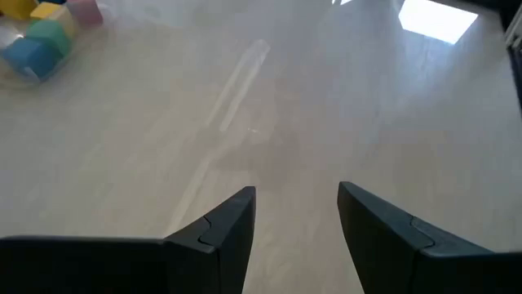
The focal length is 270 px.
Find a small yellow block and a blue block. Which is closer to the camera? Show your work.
Small yellow block: at (20, 13), depth ≈ 34.1 cm
Blue block: at (33, 57), depth ≈ 29.1 cm
Compare the depths: 29.1 < 34.1
Closer to the camera: blue block
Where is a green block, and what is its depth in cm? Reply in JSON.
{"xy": [46, 31], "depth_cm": 29.9}
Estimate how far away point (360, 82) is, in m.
0.366
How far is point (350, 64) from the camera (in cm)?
38.3
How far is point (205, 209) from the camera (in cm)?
25.2
